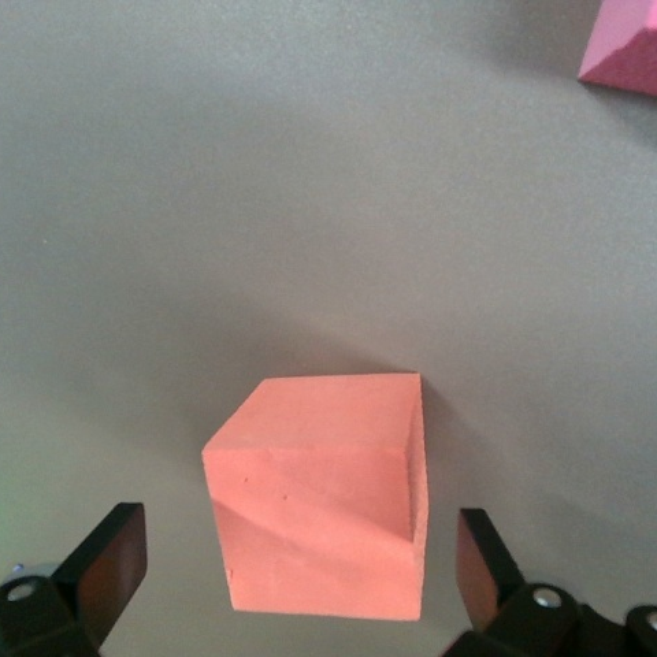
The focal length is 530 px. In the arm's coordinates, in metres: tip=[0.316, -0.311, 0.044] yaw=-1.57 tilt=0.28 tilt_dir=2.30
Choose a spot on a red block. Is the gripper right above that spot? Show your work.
Red block: pixel (314, 468)
Going straight down, the gripper lands at: (302, 534)
Gap right in the picture ~ 0.006 m
Gap up in the picture ~ 0.027 m
Picture right, in the arm's axes = (cos(yaw), sin(yaw)) = (cos(-1.57), sin(-1.57)) = (0.001, -1.000)
Picture up, in the arm's axes = (-sin(yaw), cos(yaw)) = (1.000, 0.001)
Move = gap right * picture right + gap up * picture up = 0.006 * (0.001, -1.000) + 0.027 * (1.000, 0.001) = (0.027, -0.006) m
New position = tip + move = (0.316, -0.311) + (0.027, -0.006) = (0.343, -0.317) m
Length of the move = sqrt(0.027**2 + (-0.006)**2) = 0.028 m
Lined up (within 0.02 m)? 0.028 >= 0.02, so no
